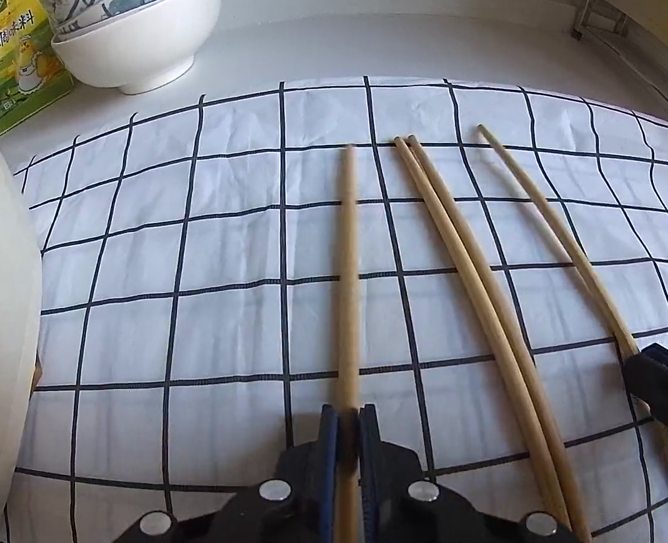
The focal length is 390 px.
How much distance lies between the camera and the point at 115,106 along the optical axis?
0.822 ft

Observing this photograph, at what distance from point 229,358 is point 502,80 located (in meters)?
0.268

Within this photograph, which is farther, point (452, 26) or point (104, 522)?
point (452, 26)

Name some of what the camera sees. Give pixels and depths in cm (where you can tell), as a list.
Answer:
- white checked cloth [199,252]: 16.2 cm
- yellow seasoning pouch [11,52]

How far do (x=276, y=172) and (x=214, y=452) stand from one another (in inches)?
5.12

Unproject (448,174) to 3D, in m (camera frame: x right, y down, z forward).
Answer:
(0.057, -0.050, 0.183)

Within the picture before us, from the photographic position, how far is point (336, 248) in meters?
0.160

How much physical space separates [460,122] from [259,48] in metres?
0.187

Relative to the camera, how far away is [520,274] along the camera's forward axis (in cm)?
15.2

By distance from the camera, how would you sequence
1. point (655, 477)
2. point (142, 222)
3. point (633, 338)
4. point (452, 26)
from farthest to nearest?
point (452, 26)
point (142, 222)
point (633, 338)
point (655, 477)

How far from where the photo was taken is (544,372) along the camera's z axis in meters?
0.129

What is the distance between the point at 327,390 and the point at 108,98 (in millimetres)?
300

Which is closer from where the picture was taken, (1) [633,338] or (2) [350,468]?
(2) [350,468]

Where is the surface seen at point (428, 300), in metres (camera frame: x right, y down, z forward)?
(0.037, 0.011, 0.147)

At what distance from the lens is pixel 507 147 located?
0.193m

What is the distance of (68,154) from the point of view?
0.201 m

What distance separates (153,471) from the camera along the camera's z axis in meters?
0.114

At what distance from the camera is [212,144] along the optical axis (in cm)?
19.3
